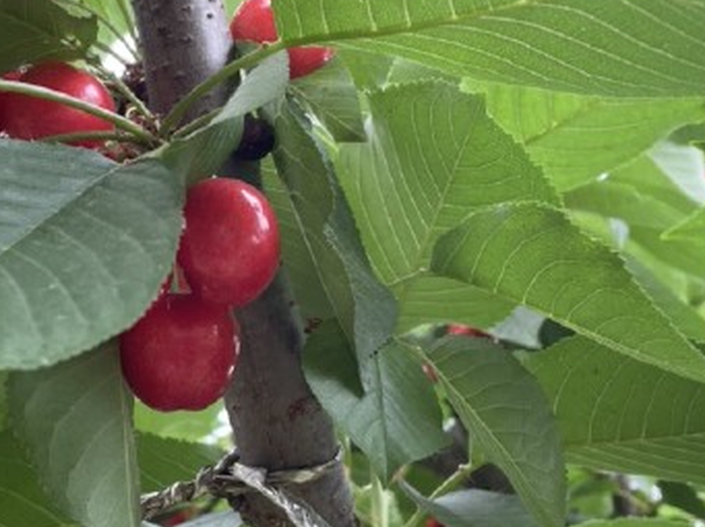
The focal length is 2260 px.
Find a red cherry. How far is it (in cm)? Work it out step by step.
Location: (228, 242)
Edge pixels: (222, 178), (234, 304)
Size in the image = √((234 - 222)² + (304 - 178)²) = 127 px
Physical size ≈ 2.2 cm
Depth = focal length · physical size / size in the image = 2260 · 2.2 / 127 = 39.1 cm
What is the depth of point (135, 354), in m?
0.40
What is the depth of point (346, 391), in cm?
44.3
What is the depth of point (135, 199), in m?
0.37
